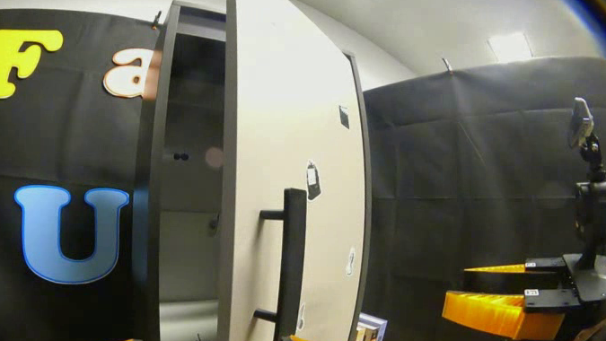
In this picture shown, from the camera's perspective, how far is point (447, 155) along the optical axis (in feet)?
3.632

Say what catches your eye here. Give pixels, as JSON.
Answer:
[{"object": "stand", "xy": [596, 175]}, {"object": "flat pale cabinet door", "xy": [267, 238]}]

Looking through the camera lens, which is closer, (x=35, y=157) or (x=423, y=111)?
(x=35, y=157)

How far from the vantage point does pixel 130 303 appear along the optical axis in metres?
0.609

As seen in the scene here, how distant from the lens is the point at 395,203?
1.202m

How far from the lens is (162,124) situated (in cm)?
33.4

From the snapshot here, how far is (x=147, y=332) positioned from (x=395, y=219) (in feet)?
3.548

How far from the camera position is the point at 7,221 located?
0.417m

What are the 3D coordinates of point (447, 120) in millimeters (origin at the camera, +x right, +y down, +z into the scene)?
(648, -257, 1133)

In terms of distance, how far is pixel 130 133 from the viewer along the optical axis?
0.727m

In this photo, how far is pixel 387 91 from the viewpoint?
52.84 inches

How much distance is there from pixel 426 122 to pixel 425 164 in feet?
0.693

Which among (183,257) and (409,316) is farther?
(409,316)

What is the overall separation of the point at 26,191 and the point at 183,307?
539 mm

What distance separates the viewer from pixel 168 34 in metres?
0.367

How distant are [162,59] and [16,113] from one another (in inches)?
22.50

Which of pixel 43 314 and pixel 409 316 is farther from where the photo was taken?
pixel 409 316

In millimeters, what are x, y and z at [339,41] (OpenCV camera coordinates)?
(348, -1087, 1972)
